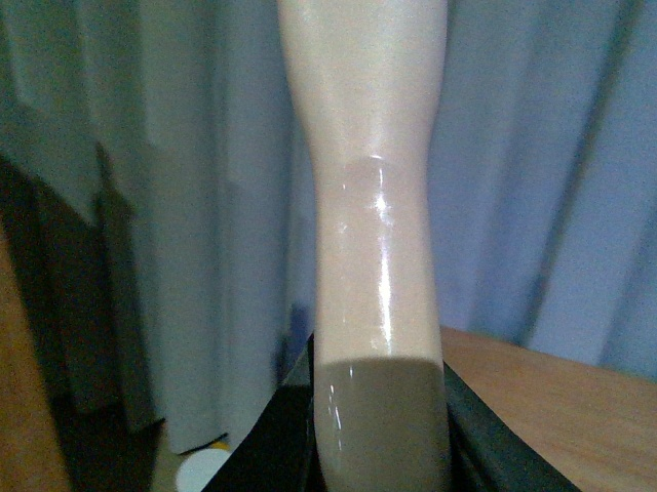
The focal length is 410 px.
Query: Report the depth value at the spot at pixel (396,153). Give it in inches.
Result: Roughly 3.1 inches.
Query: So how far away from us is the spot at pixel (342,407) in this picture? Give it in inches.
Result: Roughly 2.7 inches.
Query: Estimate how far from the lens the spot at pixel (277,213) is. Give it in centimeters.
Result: Roughly 67.2 centimeters.
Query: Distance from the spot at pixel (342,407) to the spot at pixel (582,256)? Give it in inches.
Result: Roughly 23.3 inches.
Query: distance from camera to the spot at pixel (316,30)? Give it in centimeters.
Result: Roughly 8.8 centimeters.
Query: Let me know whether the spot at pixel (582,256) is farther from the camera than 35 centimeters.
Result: Yes.
